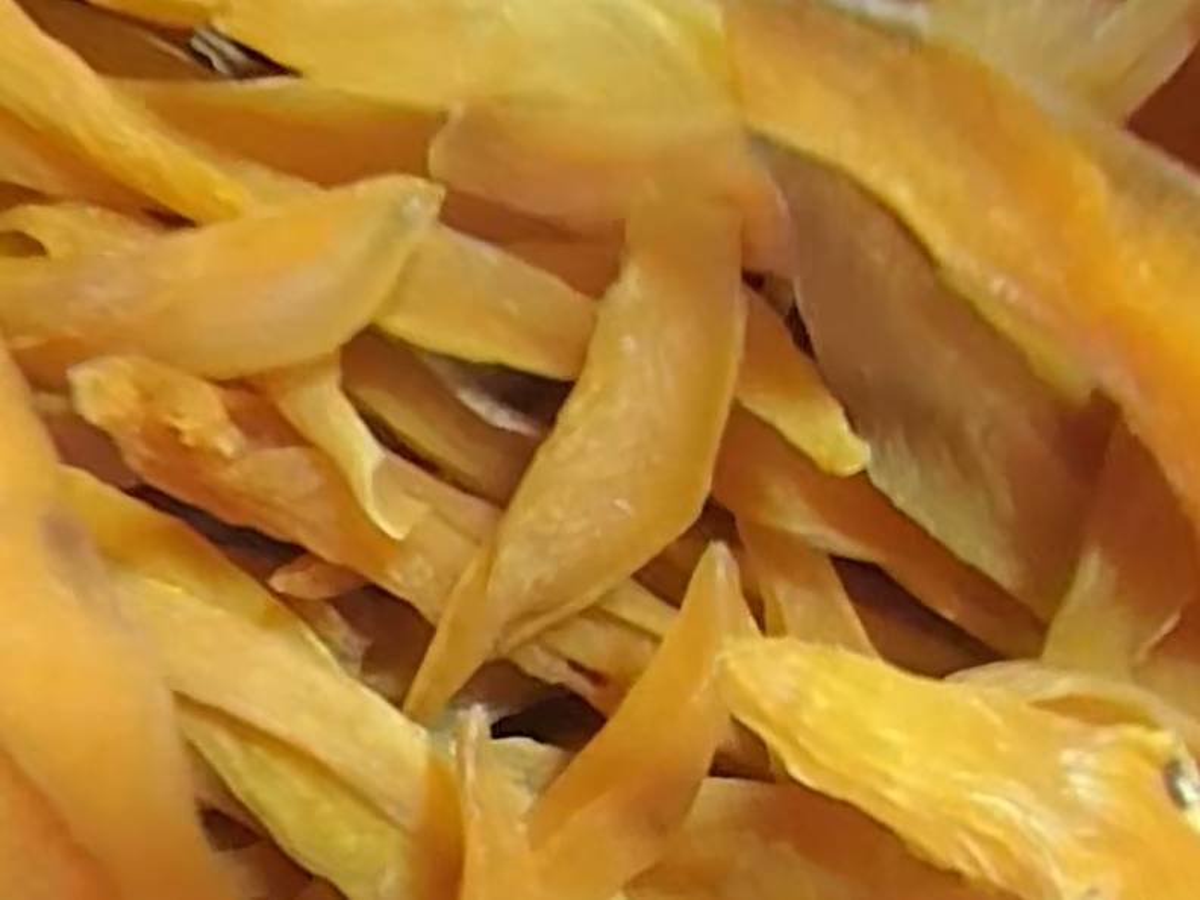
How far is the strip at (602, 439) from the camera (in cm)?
11.7
